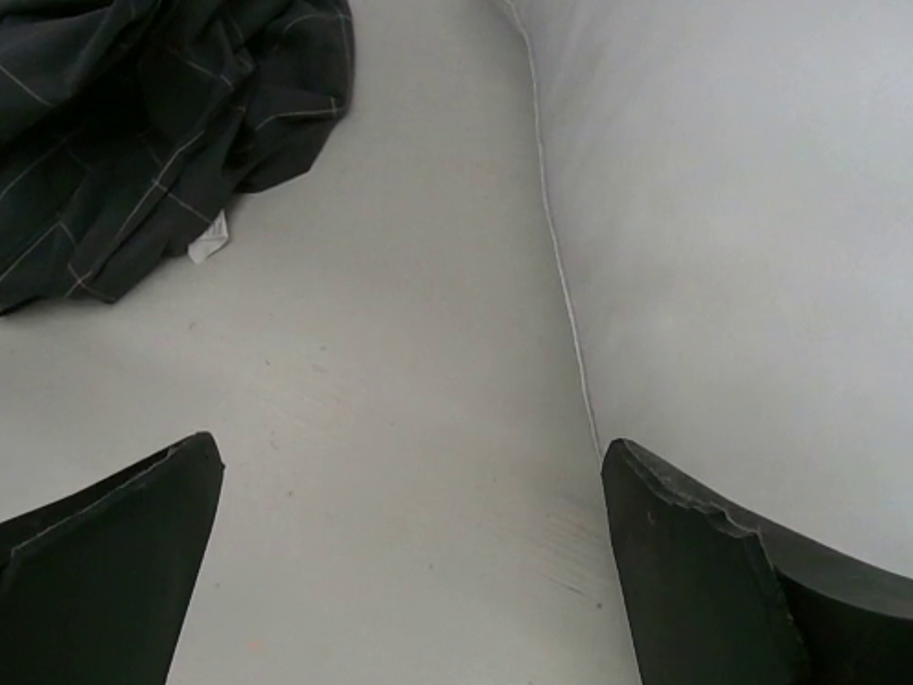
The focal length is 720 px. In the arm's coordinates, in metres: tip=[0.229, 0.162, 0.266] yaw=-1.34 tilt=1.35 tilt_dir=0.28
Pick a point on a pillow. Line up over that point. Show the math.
Pillow: at (772, 197)
Where the gripper would land: (537, 614)
Error right in the image ≈ 0.099 m
Error up in the image ≈ 0.097 m
Image right, in the arm's axes = (cos(yaw), sin(yaw)) = (cos(-1.34), sin(-1.34)) = (0.229, -0.973)
Image up, in the arm's axes = (-sin(yaw), cos(yaw)) = (0.973, 0.229)
Move = error right × image right + error up × image up = 0.099 × (0.229, -0.973) + 0.097 × (0.973, 0.229) = (0.117, -0.074) m
Target = tip + move = (0.229, 0.162) + (0.117, -0.074) = (0.346, 0.088) m
Distance to move = √(0.117² + (-0.074)²) = 0.138 m
Lined up before the move (within 0.02 m)? 0.138 ≥ 0.02, so no
